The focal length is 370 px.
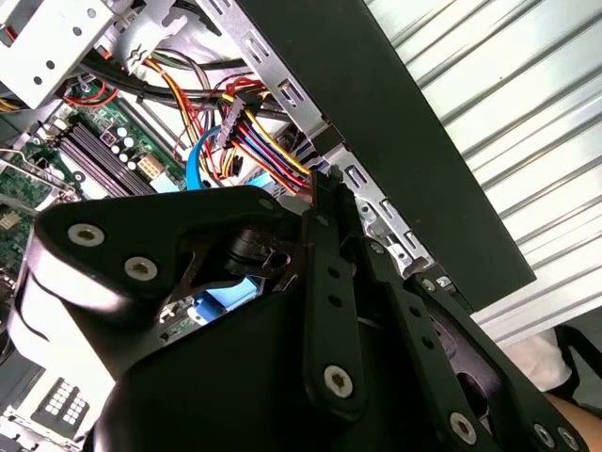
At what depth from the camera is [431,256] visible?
193 mm

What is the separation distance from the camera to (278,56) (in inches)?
5.73

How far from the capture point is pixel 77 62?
0.159 metres

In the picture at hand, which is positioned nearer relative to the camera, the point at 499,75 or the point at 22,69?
the point at 22,69

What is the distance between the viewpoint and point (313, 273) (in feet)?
0.293

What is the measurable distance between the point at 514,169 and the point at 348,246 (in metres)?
0.291

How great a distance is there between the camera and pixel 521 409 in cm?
8.8

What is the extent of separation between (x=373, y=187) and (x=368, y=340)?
9.9cm

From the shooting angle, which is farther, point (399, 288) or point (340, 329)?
point (399, 288)

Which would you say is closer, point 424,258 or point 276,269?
point 276,269

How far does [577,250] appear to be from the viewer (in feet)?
1.254

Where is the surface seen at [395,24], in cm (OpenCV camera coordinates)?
(7.4, -15.5, 28.6)

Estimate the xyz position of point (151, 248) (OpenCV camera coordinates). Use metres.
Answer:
(-0.032, 0.005, 0.079)

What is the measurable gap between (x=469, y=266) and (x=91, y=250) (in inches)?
6.83

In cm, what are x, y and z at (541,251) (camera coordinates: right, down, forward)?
(25.3, 2.9, 38.6)

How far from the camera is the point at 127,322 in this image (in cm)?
7.2

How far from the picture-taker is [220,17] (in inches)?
5.53

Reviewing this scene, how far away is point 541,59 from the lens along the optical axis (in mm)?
297

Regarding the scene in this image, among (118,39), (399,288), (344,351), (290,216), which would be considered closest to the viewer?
(344,351)

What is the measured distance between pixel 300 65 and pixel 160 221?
90mm

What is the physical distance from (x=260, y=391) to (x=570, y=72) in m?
0.362

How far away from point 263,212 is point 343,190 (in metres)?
0.049

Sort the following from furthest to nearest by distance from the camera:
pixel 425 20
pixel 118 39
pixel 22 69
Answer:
pixel 425 20 → pixel 118 39 → pixel 22 69
